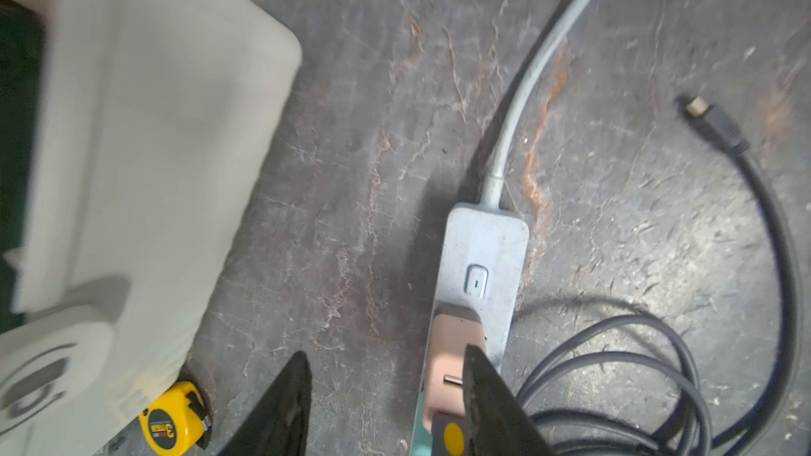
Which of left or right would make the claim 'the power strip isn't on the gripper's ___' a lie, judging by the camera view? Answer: Right.
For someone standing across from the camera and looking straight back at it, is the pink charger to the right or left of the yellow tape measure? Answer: Left.
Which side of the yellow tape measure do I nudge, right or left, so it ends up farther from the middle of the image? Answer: Right.
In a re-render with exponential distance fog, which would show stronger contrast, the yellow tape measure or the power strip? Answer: The power strip.
